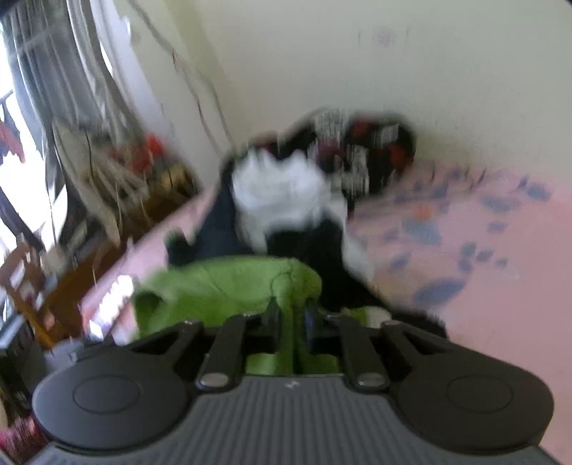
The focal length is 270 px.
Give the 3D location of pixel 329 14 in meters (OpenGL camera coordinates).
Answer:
(0.053, 0.343, -0.296)

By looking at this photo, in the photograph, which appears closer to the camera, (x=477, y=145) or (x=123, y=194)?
(x=477, y=145)

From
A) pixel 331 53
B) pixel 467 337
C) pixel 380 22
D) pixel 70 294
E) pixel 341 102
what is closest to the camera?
pixel 467 337

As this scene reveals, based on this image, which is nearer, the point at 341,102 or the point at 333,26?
the point at 333,26

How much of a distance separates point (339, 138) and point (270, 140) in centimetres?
12.4

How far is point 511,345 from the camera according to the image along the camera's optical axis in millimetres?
141

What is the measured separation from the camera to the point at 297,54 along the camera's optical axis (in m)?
0.392

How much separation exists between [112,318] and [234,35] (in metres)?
0.623

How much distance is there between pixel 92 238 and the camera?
0.683m

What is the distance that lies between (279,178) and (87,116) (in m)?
1.811

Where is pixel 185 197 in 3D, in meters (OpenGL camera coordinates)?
(-0.342, 0.130, -0.775)

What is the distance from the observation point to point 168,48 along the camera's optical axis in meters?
0.547

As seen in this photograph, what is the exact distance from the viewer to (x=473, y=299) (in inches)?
7.45

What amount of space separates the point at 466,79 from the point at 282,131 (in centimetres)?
41.9

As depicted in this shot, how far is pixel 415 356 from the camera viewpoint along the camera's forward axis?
6.3 centimetres

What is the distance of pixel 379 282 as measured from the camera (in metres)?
0.247

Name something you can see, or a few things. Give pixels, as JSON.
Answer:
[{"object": "green garment", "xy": [228, 283]}]

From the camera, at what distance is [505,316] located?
162 millimetres
